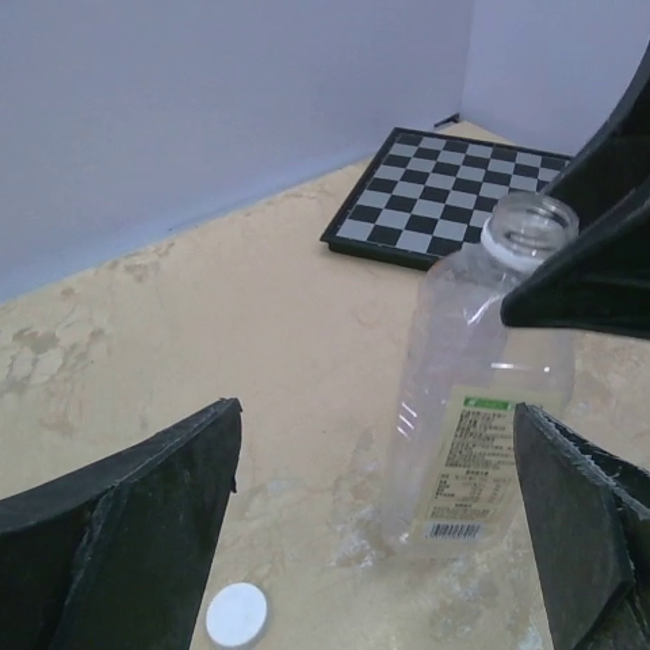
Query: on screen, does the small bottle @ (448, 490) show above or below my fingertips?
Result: Below.
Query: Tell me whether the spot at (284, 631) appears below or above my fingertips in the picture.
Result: Below.
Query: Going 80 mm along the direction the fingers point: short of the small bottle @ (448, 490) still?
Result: No.
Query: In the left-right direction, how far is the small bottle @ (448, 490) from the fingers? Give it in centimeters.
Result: 3.1 cm to the right.
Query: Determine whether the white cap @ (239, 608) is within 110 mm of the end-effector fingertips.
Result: No.
